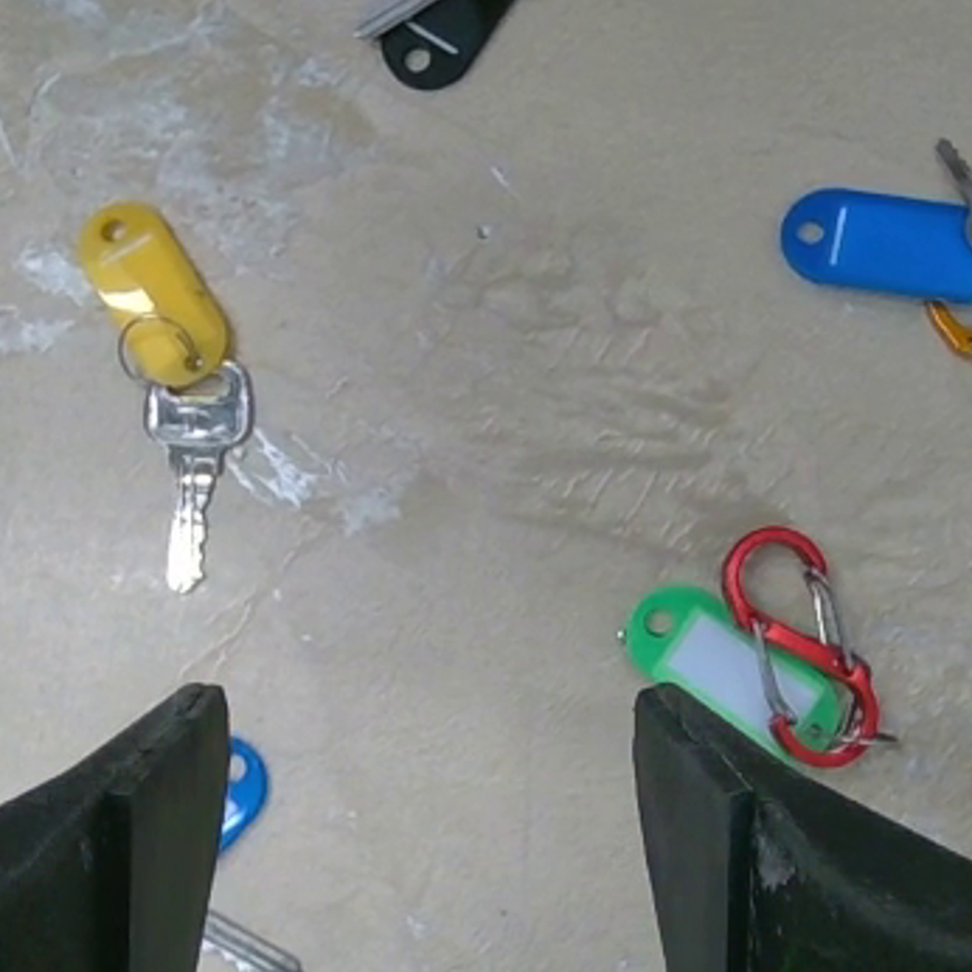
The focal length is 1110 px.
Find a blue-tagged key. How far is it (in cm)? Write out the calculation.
Location: (897, 245)
Endpoints: (895, 293), (908, 198)
Apparent size = √((908 - 895)² + (293 - 198)²) = 96 px
Real size ≈ 2.1 cm
Depth = focal length × real size / apparent size = 1110 × 2.1 / 96 = 24.3 cm
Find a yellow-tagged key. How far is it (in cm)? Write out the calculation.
Location: (167, 310)
Endpoints: (114, 318), (196, 268)
Apparent size = √((196 - 114)² + (318 - 268)²) = 96 px
Real size ≈ 2.2 cm
Depth = focal length × real size / apparent size = 1110 × 2.2 / 96 = 25.4 cm
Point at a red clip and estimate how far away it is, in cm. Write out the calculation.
Location: (827, 653)
Endpoints: (759, 529), (844, 764)
Apparent size = √((844 - 759)² + (764 - 529)²) = 250 px
Real size ≈ 5.2 cm
Depth = focal length × real size / apparent size = 1110 × 5.2 / 250 = 23.1 cm
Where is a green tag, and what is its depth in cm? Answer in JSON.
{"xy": [684, 639], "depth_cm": 23.6}
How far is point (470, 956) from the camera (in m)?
0.242
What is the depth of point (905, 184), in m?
0.236
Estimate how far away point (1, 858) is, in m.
0.087
